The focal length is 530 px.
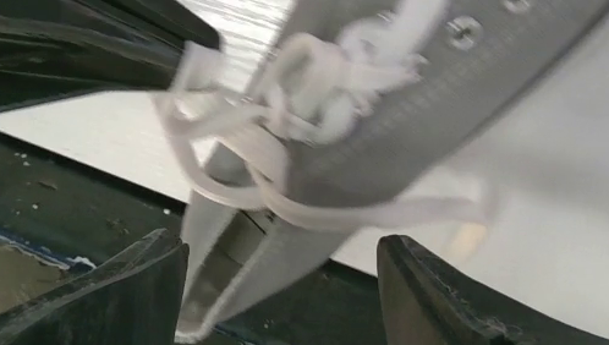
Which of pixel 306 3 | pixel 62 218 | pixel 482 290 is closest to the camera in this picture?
pixel 482 290

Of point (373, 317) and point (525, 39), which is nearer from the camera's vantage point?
point (525, 39)

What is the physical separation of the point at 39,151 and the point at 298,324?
16.3 centimetres

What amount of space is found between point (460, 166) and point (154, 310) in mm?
136

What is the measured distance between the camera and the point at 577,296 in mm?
221

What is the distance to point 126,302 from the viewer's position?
101 mm

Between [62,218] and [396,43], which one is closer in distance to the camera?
[396,43]

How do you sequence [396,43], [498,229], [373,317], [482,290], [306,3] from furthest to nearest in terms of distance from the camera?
[373,317] → [498,229] → [306,3] → [396,43] → [482,290]

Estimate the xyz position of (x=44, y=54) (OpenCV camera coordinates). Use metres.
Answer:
(-0.060, -0.027, 0.119)

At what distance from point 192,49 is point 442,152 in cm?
8.8

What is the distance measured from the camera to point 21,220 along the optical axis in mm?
297

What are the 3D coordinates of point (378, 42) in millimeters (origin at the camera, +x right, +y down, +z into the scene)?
(19, -34, 138)

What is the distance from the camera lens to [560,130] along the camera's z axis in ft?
0.639

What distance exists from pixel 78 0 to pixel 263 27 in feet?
0.368

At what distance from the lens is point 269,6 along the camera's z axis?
0.207 metres

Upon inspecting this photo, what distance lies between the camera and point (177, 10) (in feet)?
0.410

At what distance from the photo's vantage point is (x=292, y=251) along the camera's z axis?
0.190 metres

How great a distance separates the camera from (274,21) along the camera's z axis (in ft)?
0.684

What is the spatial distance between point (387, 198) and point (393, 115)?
4.0 cm

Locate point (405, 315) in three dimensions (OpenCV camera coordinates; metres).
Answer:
(0.023, 0.032, 0.119)

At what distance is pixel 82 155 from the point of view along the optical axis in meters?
0.265

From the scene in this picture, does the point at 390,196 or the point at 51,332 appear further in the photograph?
the point at 390,196

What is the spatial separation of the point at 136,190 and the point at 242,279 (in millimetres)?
106
